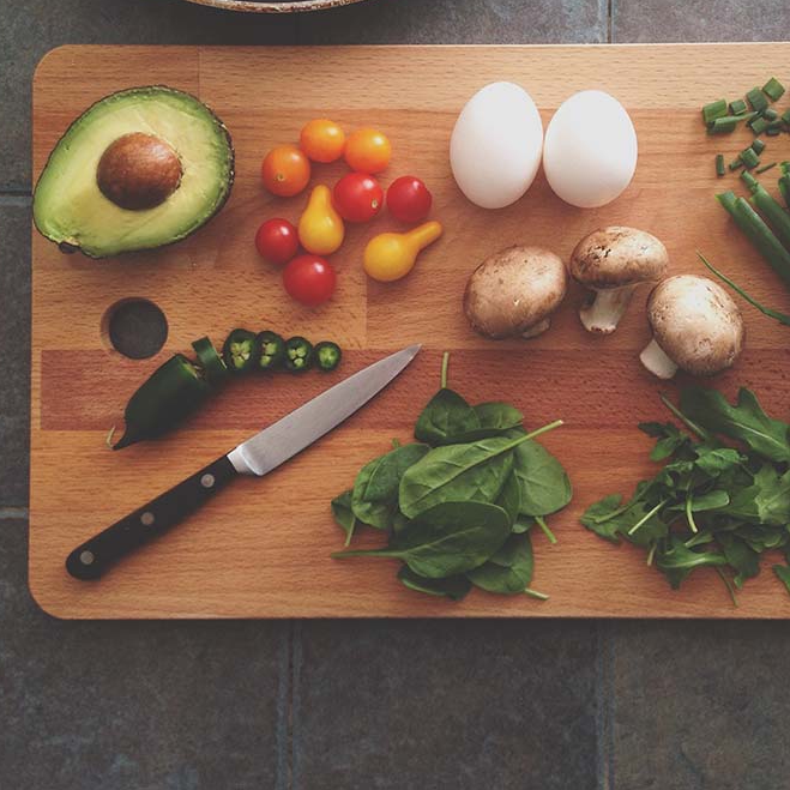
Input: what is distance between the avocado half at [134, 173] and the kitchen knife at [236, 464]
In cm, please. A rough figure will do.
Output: 15 centimetres
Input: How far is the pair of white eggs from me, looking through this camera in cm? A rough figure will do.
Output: 64 centimetres
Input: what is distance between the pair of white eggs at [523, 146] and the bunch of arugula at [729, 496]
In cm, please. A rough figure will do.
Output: 19 centimetres
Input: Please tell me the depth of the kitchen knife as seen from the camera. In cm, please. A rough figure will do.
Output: 67 centimetres
